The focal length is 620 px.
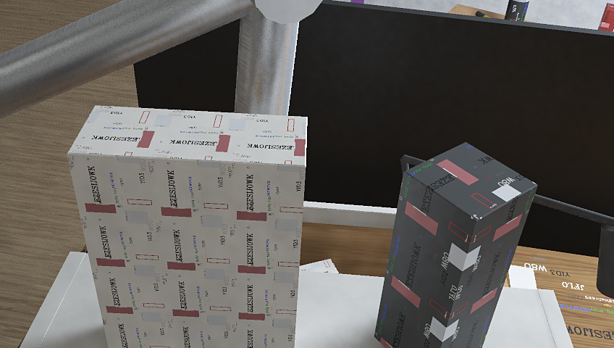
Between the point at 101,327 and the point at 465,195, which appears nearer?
the point at 465,195

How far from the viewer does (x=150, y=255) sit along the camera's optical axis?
17.30 inches

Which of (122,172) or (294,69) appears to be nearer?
(122,172)

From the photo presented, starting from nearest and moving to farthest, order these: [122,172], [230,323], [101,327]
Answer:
[122,172]
[230,323]
[101,327]

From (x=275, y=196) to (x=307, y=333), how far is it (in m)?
0.207

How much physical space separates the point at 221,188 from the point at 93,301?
0.838ft

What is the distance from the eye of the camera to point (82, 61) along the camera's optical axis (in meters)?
0.738

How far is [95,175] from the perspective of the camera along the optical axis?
0.398m

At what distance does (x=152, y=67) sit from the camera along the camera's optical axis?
1197mm

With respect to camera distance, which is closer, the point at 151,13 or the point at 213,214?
the point at 213,214

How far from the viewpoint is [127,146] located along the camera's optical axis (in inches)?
15.65

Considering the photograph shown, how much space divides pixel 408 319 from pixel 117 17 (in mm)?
478

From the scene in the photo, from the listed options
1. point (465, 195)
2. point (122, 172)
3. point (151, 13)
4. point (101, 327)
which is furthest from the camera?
point (151, 13)

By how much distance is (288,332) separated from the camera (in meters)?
0.486

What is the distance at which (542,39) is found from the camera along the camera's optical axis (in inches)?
41.02

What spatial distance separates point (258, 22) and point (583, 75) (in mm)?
622

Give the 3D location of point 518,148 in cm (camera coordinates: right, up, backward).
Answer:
(39.7, 4.7, -117.1)

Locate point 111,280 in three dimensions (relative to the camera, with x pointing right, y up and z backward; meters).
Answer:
(-0.143, -0.077, -0.455)

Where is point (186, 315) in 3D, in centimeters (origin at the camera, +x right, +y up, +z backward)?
(-9.2, -10.8, -47.6)

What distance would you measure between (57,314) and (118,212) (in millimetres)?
209

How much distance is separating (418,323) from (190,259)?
194mm

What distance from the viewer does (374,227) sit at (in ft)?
2.464

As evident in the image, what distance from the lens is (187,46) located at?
3.798 feet
